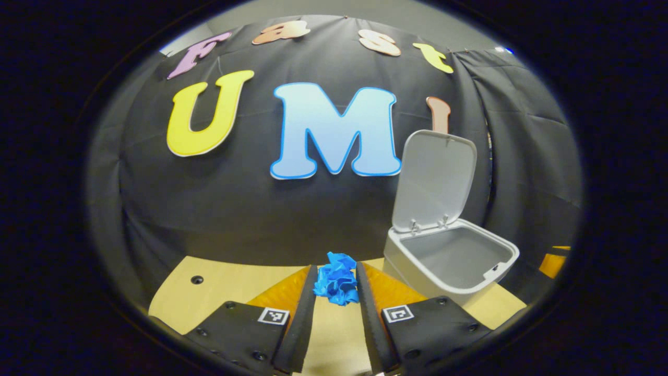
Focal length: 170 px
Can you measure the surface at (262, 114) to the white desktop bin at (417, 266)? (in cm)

roughly 54.6 cm

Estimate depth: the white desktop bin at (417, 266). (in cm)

roughly 18.7 cm

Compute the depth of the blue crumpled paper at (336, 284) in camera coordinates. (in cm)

roughly 11.3 cm

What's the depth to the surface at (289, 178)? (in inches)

roughly 18.5 in

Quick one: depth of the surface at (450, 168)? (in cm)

roughly 27.8 cm

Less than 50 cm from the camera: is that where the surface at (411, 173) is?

yes

